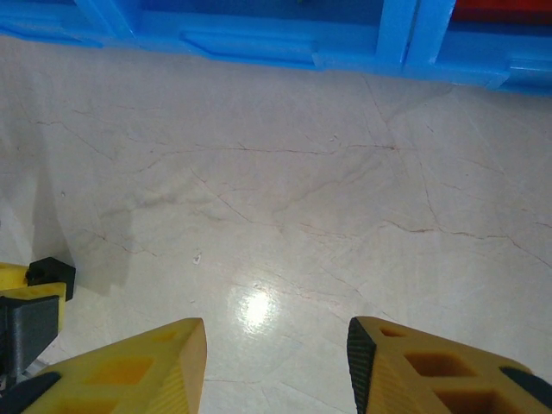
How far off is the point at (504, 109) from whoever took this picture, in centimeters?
18.5
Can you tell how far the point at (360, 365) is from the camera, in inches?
3.3
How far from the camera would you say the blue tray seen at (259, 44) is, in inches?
6.6
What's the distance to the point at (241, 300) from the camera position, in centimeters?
25.3
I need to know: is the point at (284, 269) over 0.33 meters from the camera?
no
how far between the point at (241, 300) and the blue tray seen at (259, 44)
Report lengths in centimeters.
17.4
